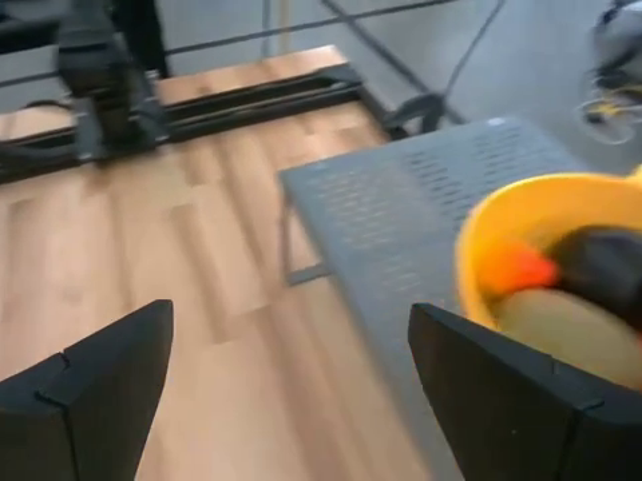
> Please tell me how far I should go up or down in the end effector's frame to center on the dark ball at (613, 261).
26 millimetres down.
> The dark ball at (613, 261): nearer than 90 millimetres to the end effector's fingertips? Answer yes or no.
No.
